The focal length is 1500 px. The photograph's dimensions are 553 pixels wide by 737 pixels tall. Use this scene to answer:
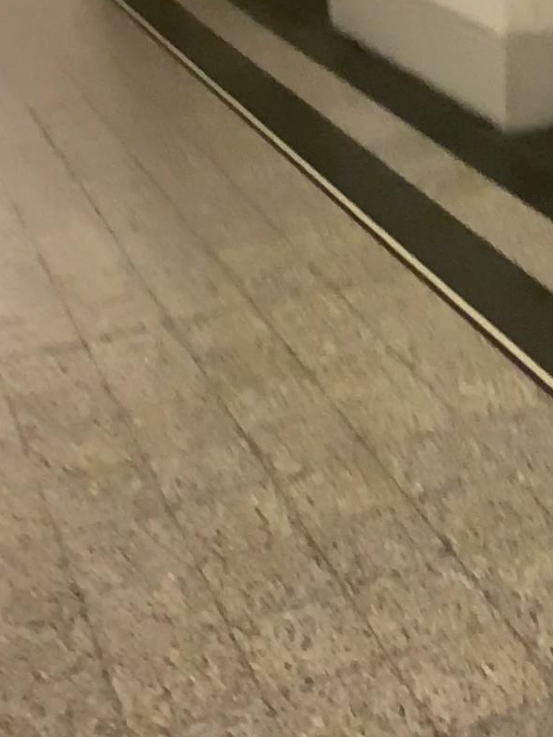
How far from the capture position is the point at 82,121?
483 centimetres

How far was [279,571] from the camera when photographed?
2512mm

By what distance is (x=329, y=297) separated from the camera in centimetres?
346

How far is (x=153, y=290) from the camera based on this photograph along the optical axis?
3602 millimetres

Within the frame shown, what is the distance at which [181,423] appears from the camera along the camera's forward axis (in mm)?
3000

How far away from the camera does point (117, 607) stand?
97.9 inches

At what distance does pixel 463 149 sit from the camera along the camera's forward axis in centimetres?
424
